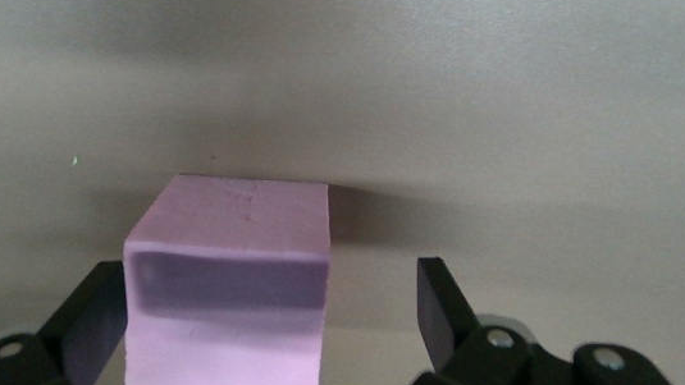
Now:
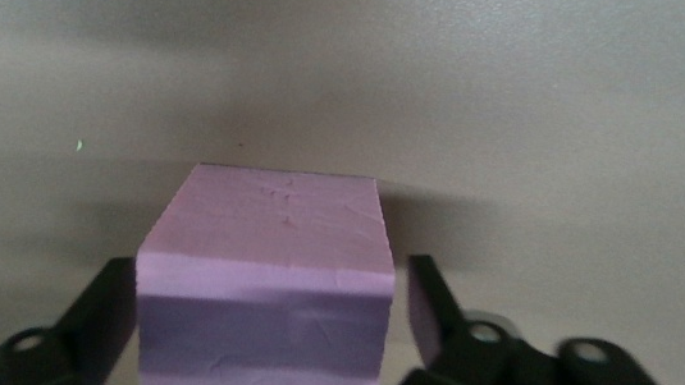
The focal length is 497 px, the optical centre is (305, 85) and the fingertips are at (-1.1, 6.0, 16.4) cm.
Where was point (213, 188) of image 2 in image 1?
[188, 193]
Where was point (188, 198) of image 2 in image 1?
[167, 201]
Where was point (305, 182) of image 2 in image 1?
[266, 187]
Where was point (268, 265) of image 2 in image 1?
[229, 249]
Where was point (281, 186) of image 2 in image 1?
[246, 190]
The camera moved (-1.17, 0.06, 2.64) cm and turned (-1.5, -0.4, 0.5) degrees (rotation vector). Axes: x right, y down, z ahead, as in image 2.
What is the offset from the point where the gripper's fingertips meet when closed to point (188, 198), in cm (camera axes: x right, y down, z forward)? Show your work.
In image 1: (167, 201)
Lens distortion: small
Without the rotation = (167, 201) rotated by (1.5, 0.4, -0.5) degrees = (172, 188)
Parallax in x = 172 − 188 = -16 px
Pixels from centre = 172 − 305 = -133 px
Depth = (focal length × move right − pixels from centre × move ahead) / parallax = (497 × (-1.17) − (-133) × 2.64) / (-16) = (-581.49 − (-351.12)) / (-16) = -230.37 / (-16) = 14.4 cm
Right of the camera = (x − centre x) × depth / focal length = (188 − 305) × 14.4 / 497 = -3.4 cm
Down from the camera = (y − centre y) × depth / focal length = (198 − 85) × 14.4 / 497 = 3.3 cm
Offset = (right, down, depth) − fingertips = (-3.4, 3.3, 14.4) − (-1.1, 6.0, 16.4) = (-2.3, -2.7, -2.0) cm
Is that point where the fingertips would close? no
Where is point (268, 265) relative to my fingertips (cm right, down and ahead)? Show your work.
In image 1: (229, 249)
Lens distortion: small
Without the rotation = (229, 249) rotated by (1.5, 0.4, -0.5) degrees = (235, 235)
Parallax in x = 235 − 268 = -33 px
Pixels from centre = 235 − 305 = -70 px
Depth = (focal length × move right − pixels from centre × move ahead) / parallax = (497 × (-1.17) − (-70) × 2.64) / (-33) = (-581.49 − (-184.8)) / (-33) = -396.69 / (-33) = 12.0 cm
Right of the camera = (x − centre x) × depth / focal length = (268 − 305) × 12.0 / 497 = -0.9 cm
Down from the camera = (y − centre y) × depth / focal length = (265 − 85) × 12.0 / 497 = 4.3 cm
Offset = (right, down, depth) − fingertips = (-0.9, 4.3, 12.0) − (-1.1, 6.0, 16.4) = (0.2, -1.7, -4.4) cm
Is that point where the fingertips would close? no
